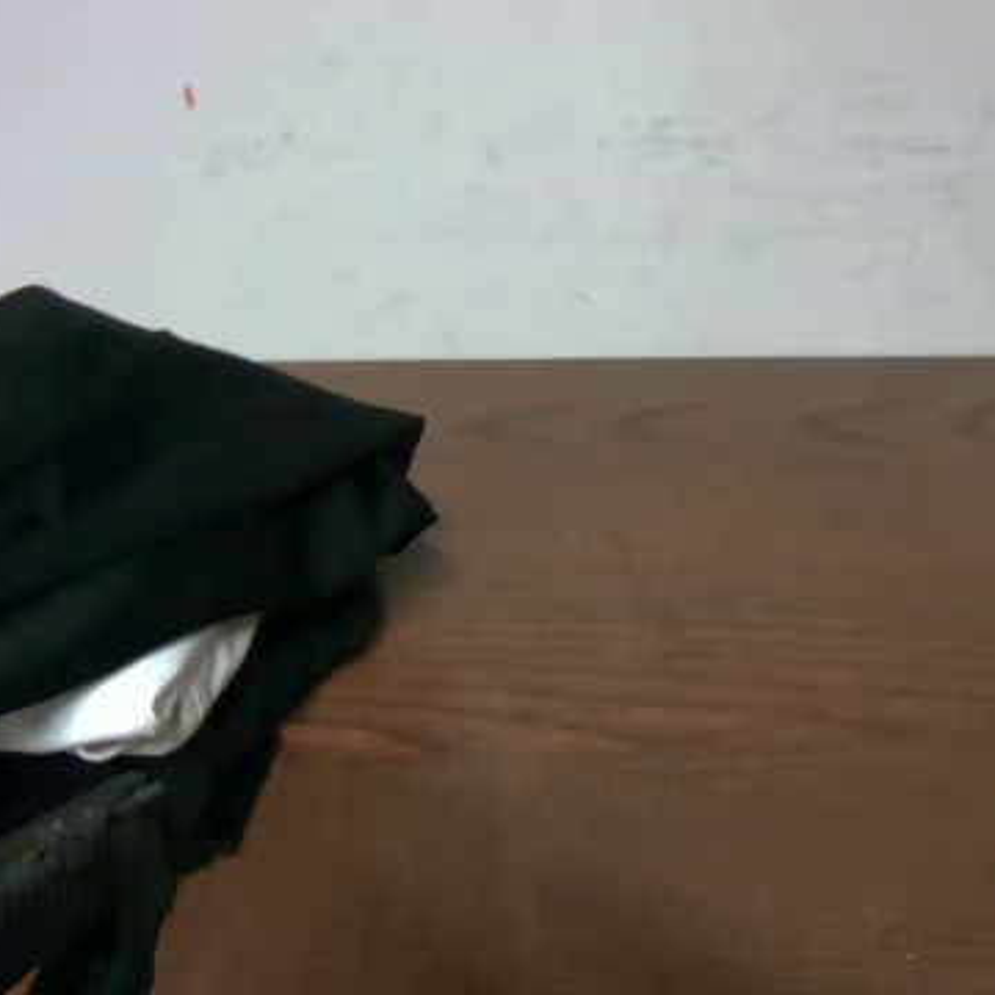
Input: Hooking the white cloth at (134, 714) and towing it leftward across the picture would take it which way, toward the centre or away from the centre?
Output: away from the centre
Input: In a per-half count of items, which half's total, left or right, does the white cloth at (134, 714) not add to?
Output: right
